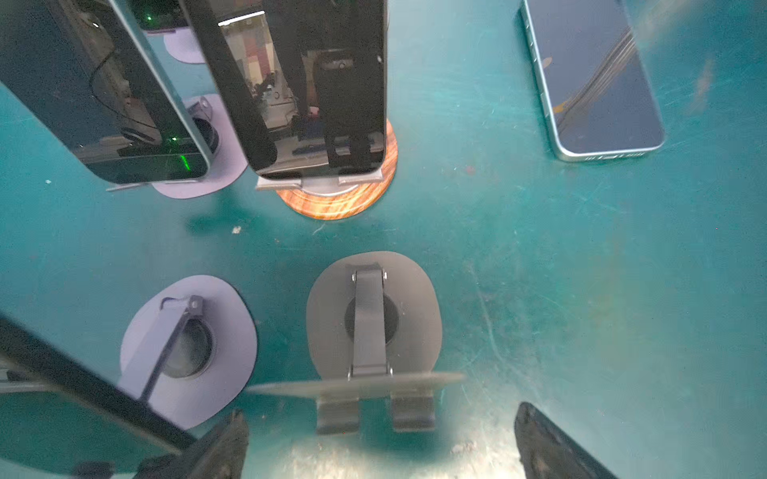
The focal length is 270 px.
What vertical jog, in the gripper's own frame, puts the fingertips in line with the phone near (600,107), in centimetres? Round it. up: 10 centimetres
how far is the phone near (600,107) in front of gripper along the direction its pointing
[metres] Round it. 0.15 metres
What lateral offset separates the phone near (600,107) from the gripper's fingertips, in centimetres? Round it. right: 16 centimetres
